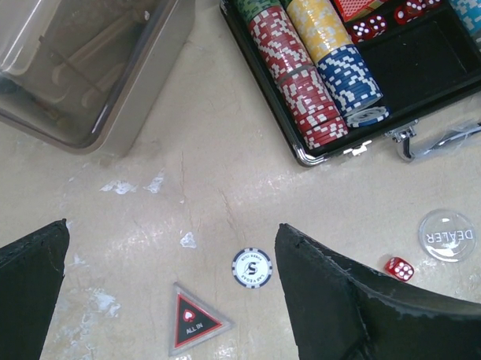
will need to grip the white chip, how wide is it
a. 8.7 centimeters b. 1.9 centimeters c. 0.9 centimeters d. 4.1 centimeters
d
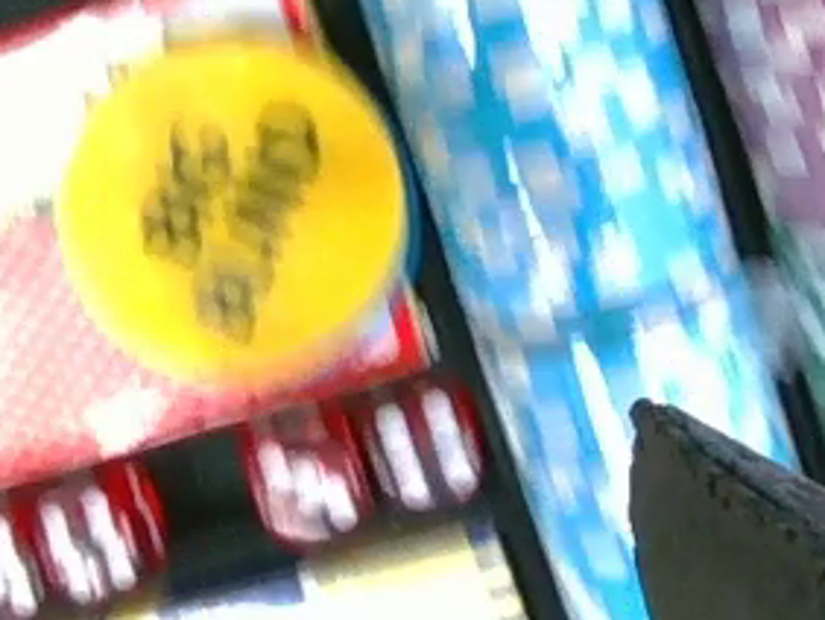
will need to grip the yellow disc, how wide is it
a. 5.1 centimeters b. 2.7 centimeters
a
